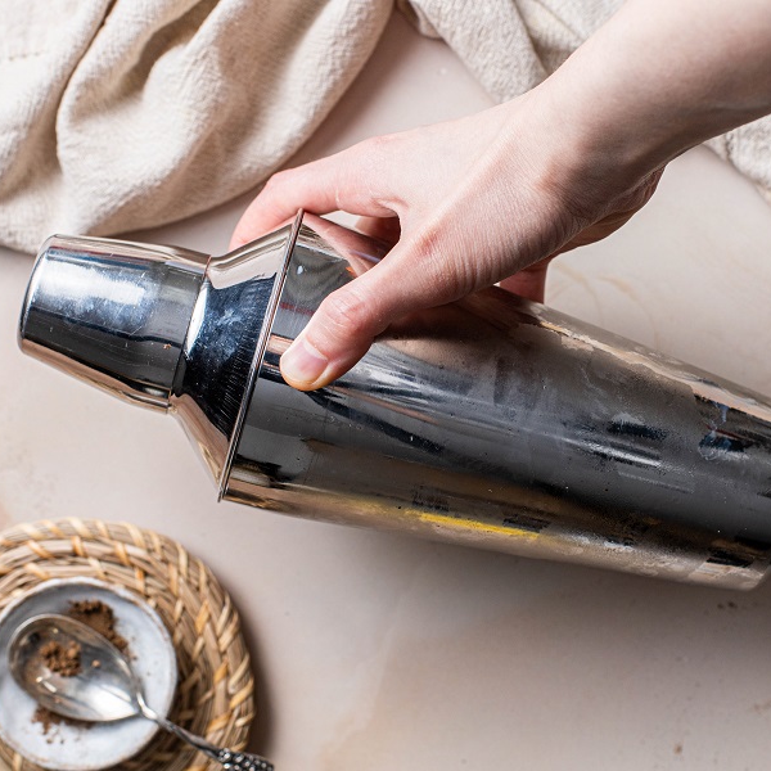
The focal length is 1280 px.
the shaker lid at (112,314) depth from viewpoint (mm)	558
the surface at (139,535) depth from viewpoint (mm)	744
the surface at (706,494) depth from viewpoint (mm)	605
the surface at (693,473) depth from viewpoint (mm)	602
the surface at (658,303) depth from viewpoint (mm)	761
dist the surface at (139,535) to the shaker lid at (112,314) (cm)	22.2
